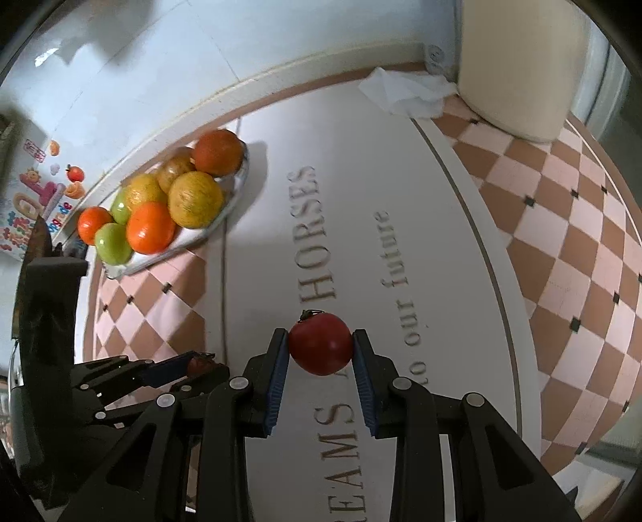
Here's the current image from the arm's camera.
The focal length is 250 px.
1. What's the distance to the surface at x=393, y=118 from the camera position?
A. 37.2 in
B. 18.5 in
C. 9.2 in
C.
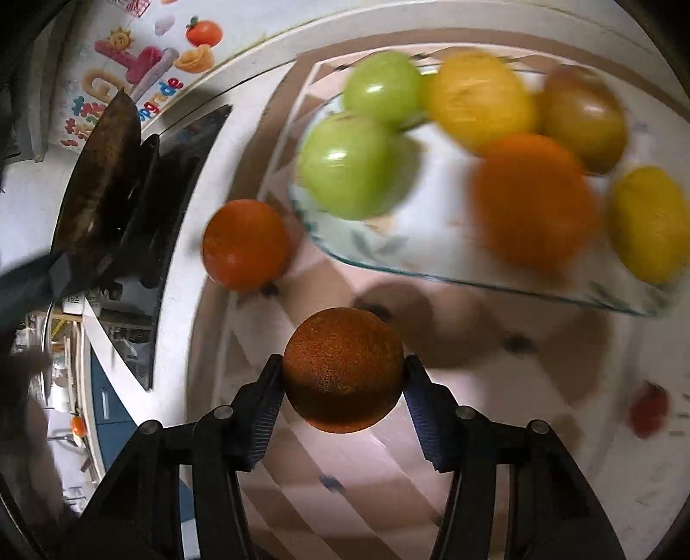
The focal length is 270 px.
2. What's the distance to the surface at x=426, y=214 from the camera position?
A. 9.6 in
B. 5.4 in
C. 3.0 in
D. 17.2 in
B.
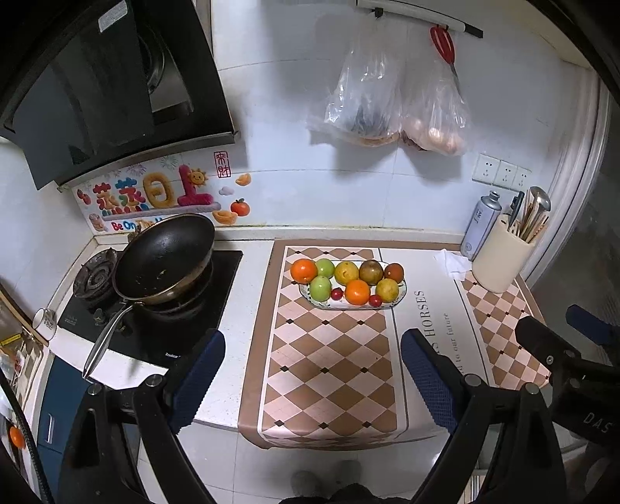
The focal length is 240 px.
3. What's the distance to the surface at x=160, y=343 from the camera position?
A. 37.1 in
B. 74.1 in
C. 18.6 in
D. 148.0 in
C.
